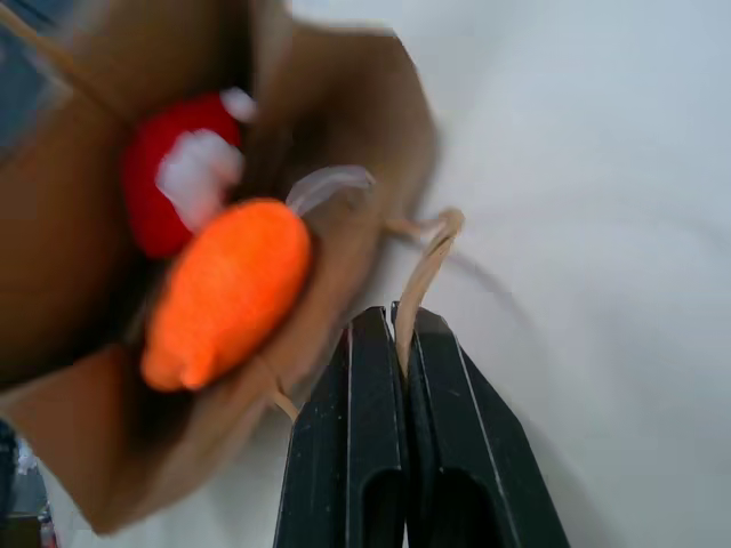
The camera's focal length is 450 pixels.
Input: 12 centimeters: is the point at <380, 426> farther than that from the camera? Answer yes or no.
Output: No.
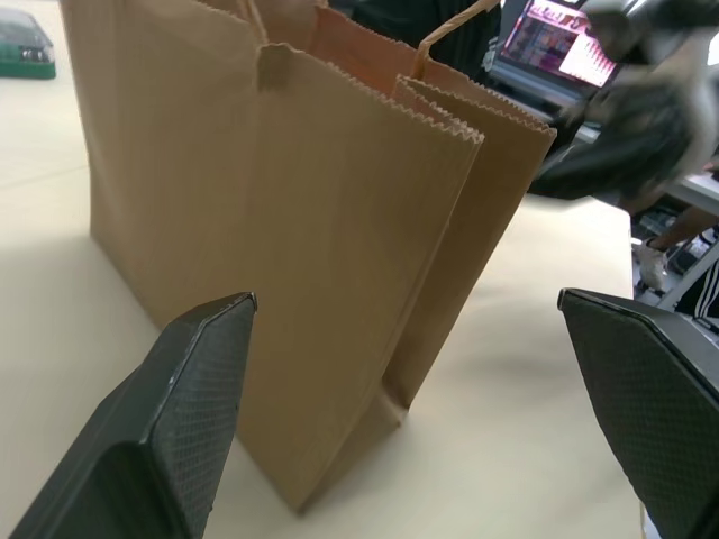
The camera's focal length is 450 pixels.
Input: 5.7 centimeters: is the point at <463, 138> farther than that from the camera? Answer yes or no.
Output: Yes.
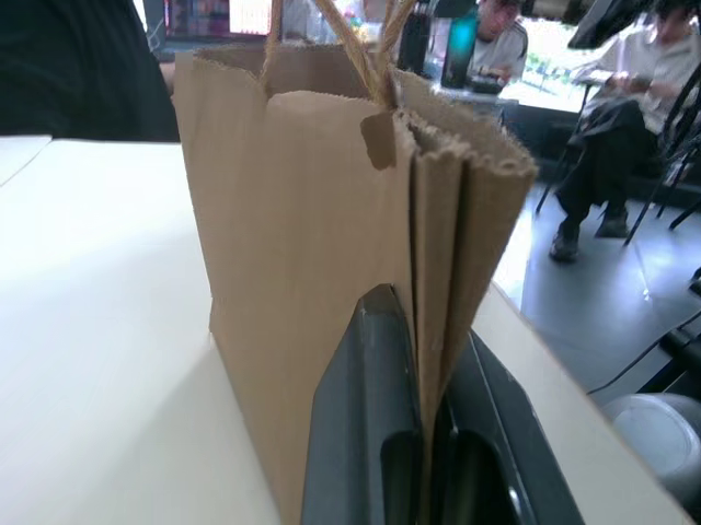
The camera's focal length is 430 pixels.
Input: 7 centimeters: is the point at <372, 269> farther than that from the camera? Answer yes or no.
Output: Yes.
